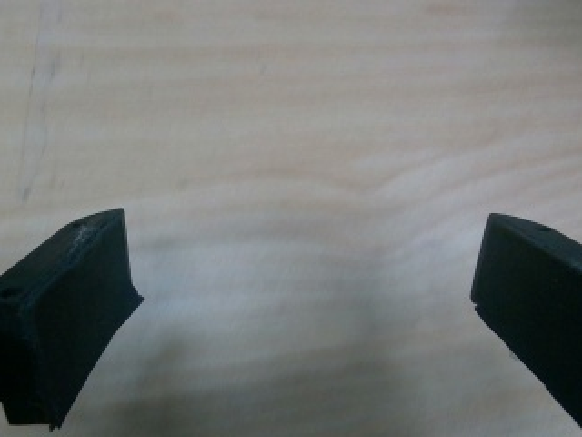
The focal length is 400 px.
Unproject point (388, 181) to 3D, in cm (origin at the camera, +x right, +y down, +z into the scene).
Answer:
(3.6, -1.4, 15.2)

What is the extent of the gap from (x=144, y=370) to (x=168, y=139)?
86 mm

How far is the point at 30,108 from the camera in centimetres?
15.4

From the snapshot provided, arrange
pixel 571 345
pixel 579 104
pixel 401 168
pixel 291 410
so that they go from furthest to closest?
pixel 579 104
pixel 401 168
pixel 291 410
pixel 571 345

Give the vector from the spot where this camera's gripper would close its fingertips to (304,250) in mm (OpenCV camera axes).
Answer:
(2, 3, 21)

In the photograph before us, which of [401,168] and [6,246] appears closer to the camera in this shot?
[6,246]

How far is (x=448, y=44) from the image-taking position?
197 millimetres

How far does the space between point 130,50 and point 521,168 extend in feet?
0.573

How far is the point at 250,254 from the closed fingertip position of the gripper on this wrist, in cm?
2.4

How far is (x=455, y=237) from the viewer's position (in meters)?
0.143

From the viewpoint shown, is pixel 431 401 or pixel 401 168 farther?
pixel 401 168

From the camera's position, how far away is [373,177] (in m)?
0.152

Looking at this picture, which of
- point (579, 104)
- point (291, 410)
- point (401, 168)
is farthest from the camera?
point (579, 104)

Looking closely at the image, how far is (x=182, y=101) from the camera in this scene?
0.163 metres

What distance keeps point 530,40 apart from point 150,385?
22.9 centimetres

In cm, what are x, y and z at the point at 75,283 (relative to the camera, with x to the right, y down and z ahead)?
(-3.9, 1.2, 6.9)

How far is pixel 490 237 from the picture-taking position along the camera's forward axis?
8.7cm

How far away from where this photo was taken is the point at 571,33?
0.209 m

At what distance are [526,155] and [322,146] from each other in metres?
0.082

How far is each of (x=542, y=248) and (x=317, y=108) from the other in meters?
0.111

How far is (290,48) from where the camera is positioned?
18.6 cm

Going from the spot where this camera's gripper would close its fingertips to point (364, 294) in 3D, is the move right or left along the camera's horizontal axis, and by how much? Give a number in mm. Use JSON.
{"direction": "right", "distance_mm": 21}

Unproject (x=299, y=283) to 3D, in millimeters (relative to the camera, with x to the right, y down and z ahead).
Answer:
(2, 21, 128)

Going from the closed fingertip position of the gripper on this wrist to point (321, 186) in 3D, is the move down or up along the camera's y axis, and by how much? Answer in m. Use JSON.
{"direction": "up", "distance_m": 0.019}

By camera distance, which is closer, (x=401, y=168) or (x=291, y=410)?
(x=291, y=410)

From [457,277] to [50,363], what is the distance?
0.392 feet

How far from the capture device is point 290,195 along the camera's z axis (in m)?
0.145
